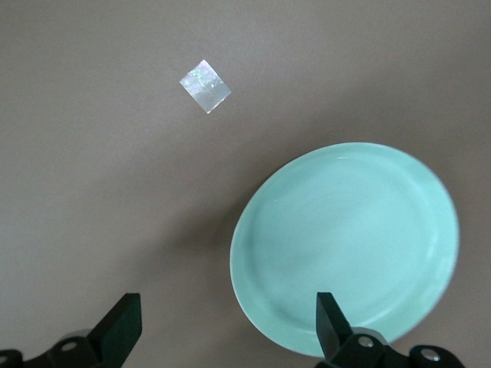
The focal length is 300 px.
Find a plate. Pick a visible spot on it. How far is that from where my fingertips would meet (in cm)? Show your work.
Where the fingertips would meet: at (229, 299), depth ≈ 16.4 cm
Plate: at (354, 221), depth ≈ 24.4 cm
Forward = object depth - fingertip depth = 24.4 - 16.4 = 8.0 cm
Right of the fingertips ≈ 9.8 cm
Down from the fingertips ≈ -3.4 cm
Distance = √(forward² + right² + down²) = √(8.0² + 9.8² + (-3.4)²) = 13.1 cm
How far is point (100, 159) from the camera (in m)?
0.218
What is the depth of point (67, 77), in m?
0.203
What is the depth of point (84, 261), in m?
0.234
